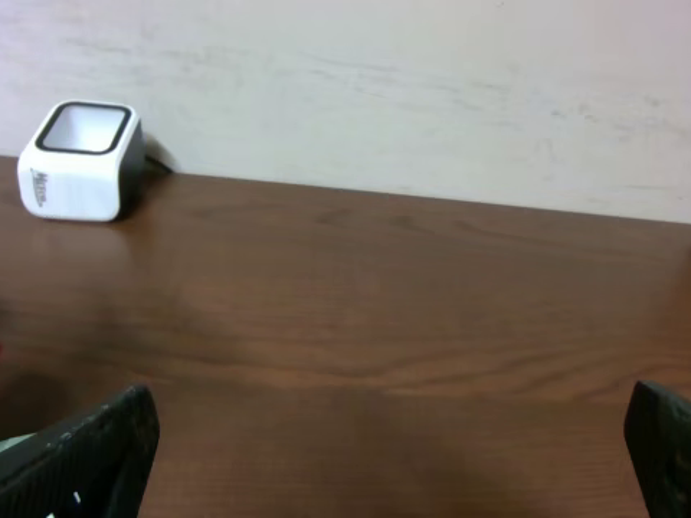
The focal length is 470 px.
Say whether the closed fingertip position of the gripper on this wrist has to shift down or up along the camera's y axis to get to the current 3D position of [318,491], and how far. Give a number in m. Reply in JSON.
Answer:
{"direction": "down", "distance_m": 0.093}

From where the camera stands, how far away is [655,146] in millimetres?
583

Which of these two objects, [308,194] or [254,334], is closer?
[254,334]

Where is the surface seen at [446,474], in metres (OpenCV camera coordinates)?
(0.060, 0.127, 0.272)

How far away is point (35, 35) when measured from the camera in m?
0.530

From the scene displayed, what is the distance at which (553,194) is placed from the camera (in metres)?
0.619

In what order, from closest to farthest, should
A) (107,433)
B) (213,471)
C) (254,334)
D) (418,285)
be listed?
(107,433)
(213,471)
(254,334)
(418,285)

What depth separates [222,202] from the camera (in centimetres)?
54.8

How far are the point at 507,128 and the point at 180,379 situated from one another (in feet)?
1.552

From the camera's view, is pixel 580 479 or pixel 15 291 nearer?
pixel 580 479

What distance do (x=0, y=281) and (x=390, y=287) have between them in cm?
31.9

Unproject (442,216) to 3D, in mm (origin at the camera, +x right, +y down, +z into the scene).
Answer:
(122, -53, 576)

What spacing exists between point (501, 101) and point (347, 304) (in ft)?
1.105

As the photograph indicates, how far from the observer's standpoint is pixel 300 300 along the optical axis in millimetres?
405

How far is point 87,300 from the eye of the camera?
382 millimetres

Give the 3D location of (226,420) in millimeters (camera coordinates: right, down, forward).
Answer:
(-72, 100, 294)

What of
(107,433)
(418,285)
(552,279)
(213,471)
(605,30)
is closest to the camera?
(107,433)

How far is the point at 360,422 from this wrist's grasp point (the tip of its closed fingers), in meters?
0.217

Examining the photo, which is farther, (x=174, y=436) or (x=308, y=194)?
(x=308, y=194)

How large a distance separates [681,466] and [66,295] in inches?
16.27

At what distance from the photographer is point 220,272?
429 millimetres

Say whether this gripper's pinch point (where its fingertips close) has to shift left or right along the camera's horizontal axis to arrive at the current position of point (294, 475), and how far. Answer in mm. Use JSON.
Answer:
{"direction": "left", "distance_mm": 36}

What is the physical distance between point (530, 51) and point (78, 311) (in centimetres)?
53.1

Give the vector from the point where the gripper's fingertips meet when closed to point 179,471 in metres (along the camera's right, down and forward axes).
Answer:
(-0.098, 0.082, 0.169)

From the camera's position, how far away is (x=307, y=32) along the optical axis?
20.60 inches

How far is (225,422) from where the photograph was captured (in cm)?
29.3

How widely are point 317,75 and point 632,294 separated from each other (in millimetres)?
423
